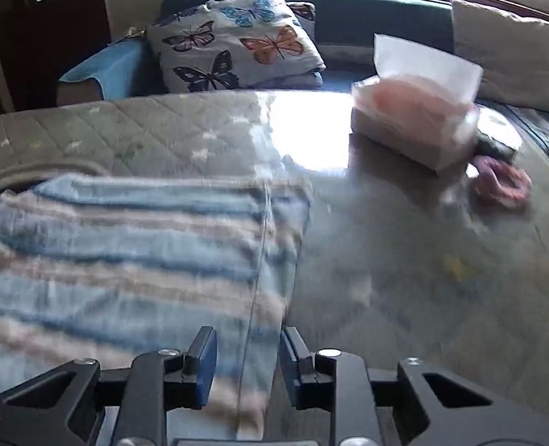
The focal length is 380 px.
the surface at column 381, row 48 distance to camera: 14.7 in
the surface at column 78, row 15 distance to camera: 71.0 in
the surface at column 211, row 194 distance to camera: 12.5 in
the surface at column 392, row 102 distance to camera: 14.2 in
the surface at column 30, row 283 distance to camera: 9.6 in
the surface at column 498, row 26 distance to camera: 53.1 in
